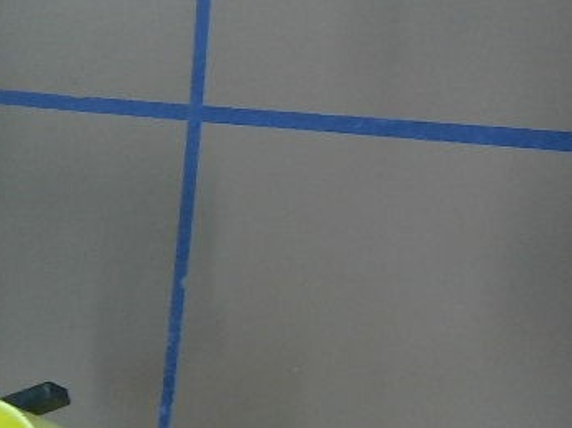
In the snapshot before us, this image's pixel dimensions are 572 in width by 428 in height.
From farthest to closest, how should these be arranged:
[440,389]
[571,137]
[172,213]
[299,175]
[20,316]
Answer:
1. [20,316]
2. [172,213]
3. [299,175]
4. [440,389]
5. [571,137]

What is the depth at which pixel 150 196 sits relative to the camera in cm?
49.3

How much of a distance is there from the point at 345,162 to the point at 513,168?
0.095m

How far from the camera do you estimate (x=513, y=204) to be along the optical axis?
0.377 meters

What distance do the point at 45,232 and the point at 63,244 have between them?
0.018 m

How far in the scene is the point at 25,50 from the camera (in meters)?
0.547

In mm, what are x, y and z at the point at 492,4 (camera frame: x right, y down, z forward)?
(106, -108, 384)

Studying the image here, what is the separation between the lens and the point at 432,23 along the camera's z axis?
1.314 ft

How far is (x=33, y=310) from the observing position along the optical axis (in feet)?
1.782

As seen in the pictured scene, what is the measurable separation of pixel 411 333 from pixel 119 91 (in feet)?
0.809

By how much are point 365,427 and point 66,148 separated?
272 millimetres

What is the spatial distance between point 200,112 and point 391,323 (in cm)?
17.5

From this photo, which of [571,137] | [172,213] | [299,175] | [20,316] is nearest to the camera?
[571,137]

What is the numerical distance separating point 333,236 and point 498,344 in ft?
0.360

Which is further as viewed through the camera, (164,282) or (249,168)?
(164,282)

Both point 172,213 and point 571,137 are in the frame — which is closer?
point 571,137

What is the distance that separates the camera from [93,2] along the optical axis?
1.699 feet

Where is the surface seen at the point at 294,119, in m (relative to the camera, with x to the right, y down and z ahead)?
(0.005, -0.055, 0.441)

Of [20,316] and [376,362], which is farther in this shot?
[20,316]

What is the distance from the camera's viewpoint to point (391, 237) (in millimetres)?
410

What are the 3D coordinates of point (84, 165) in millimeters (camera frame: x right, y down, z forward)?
(-131, -32, 520)

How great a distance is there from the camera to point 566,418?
36.3 cm

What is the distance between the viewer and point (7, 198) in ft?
1.823
